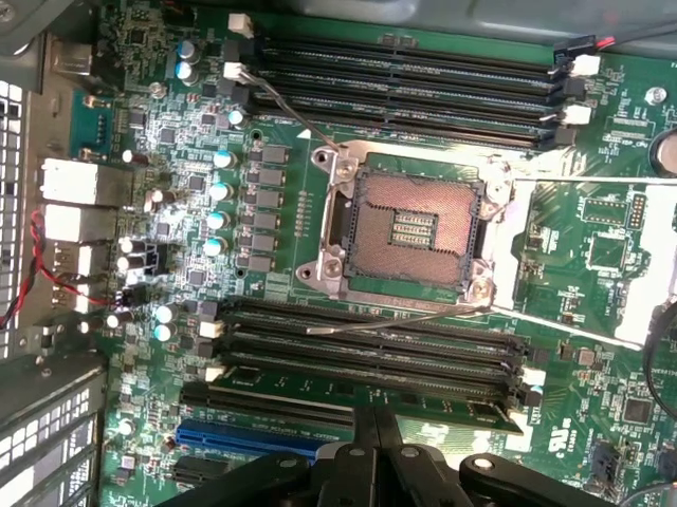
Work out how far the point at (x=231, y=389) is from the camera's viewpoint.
Depth: 17.8 centimeters.

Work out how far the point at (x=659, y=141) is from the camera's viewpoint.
Depth: 18.8 centimeters.

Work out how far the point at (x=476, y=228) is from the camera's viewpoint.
Depth: 19.4 centimeters.

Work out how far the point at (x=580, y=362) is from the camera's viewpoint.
Depth: 19.9 centimeters.

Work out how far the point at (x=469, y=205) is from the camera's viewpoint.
Depth: 19.5 centimeters.

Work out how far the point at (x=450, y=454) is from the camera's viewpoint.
Depth: 20.8 centimeters.

